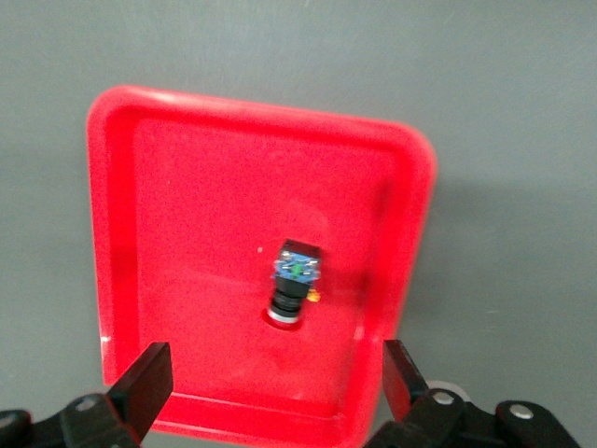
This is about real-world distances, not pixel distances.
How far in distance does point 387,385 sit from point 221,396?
0.974 ft

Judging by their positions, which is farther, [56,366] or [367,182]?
[56,366]

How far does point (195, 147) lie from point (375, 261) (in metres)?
0.184

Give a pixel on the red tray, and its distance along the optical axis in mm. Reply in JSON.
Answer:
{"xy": [122, 186], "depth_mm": 305}

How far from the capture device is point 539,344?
13.43 inches

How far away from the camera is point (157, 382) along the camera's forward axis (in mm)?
136

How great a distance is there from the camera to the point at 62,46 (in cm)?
28.1

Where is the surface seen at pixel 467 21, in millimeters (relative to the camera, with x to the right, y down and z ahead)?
(120, -149, 258)

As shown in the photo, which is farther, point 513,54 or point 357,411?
point 357,411

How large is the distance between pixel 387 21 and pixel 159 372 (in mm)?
267

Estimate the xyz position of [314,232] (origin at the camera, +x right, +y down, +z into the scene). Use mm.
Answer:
(12, 4, 319)

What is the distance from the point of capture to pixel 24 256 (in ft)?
1.138

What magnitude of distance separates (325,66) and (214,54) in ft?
0.281

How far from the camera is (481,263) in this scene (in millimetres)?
318

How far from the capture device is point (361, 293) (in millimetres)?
335

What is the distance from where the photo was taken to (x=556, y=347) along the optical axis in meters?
0.341

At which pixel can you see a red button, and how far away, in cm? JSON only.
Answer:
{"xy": [294, 286], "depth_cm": 30.5}

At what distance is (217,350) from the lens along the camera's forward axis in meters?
0.368

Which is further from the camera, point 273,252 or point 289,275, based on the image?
point 273,252
